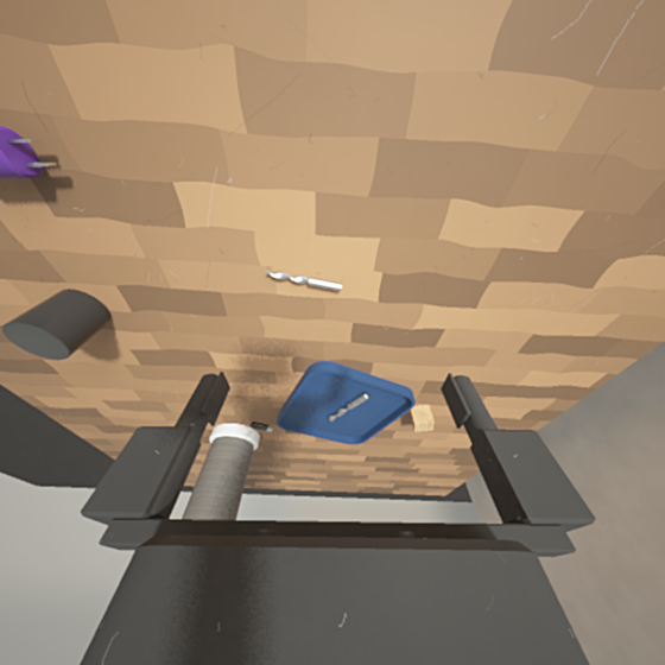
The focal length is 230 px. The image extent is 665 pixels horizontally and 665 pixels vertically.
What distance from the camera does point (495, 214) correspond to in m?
0.185

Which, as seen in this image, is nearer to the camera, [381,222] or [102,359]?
[381,222]

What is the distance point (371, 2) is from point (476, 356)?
0.316m

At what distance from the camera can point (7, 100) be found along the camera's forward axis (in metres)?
0.146

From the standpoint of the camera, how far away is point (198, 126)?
0.502 feet

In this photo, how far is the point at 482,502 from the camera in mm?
678

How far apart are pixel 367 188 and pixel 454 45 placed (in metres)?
0.080

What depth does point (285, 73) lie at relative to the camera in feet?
0.448

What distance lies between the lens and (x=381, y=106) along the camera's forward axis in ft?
0.476

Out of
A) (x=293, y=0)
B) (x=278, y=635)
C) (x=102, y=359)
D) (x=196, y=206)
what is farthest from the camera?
(x=102, y=359)

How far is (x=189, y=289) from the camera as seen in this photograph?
0.237 m

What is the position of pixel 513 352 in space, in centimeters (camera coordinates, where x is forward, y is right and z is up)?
(29.0, 22.7, -2.5)

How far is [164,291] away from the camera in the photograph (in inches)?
9.42

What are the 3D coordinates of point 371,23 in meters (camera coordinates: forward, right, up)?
(0.124, 0.021, 0.166)

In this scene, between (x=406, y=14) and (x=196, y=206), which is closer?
(x=406, y=14)

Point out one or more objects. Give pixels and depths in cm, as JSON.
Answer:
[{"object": "block", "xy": [422, 418], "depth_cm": 36.0}, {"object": "cylinder", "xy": [58, 324], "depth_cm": 21.3}, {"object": "plug", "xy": [18, 157], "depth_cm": 15.4}, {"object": "tray", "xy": [337, 397], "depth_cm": 35.9}]

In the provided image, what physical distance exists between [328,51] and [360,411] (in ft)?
1.282

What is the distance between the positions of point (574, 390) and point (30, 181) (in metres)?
0.642
